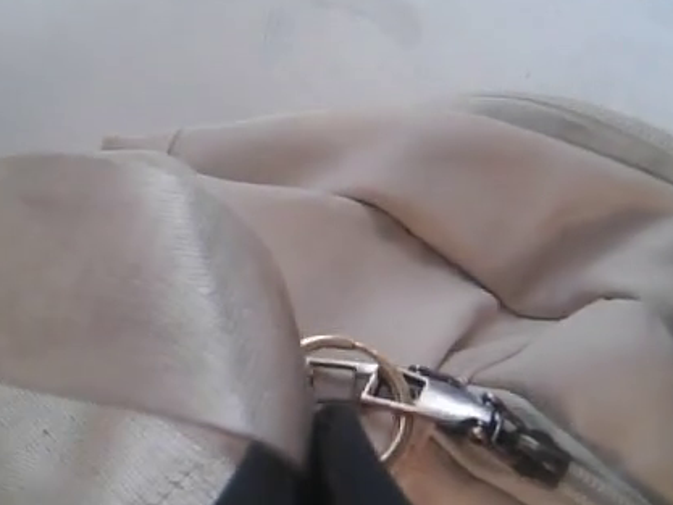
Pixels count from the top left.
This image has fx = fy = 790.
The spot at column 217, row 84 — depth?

37.9 cm.

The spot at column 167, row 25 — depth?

38.6 cm.

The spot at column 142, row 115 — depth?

35.7 cm.

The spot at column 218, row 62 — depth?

38.6 cm.

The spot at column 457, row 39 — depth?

44.8 cm.

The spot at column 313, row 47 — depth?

41.1 cm.

